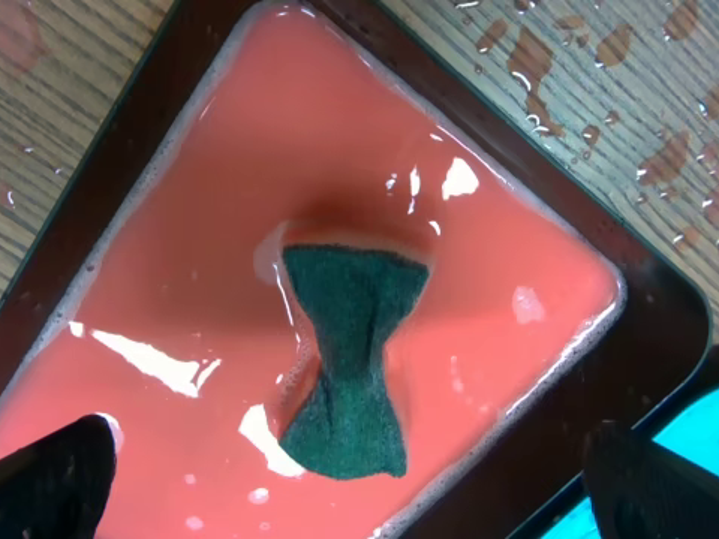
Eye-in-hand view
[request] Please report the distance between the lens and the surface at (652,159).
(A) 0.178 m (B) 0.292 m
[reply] A
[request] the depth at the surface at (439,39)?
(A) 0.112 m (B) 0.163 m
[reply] B
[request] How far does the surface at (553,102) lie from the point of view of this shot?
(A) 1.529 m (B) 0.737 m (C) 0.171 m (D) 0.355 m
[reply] C
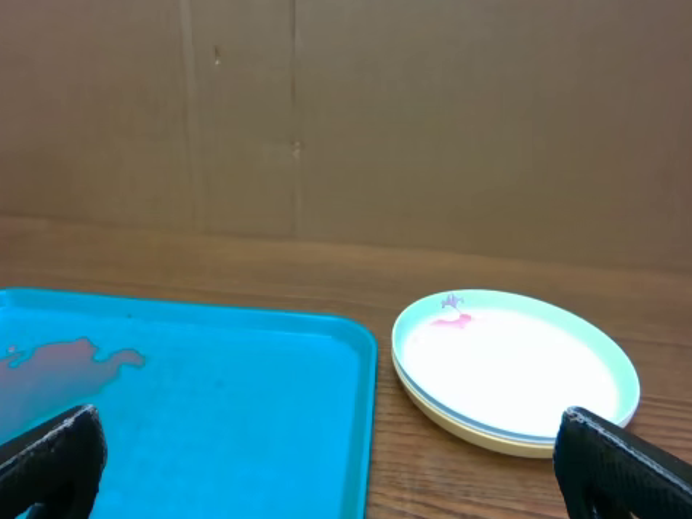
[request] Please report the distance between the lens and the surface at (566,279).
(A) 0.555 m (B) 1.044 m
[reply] A
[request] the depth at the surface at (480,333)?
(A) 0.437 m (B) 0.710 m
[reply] A
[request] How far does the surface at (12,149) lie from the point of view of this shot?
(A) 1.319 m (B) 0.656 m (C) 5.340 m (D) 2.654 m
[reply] B
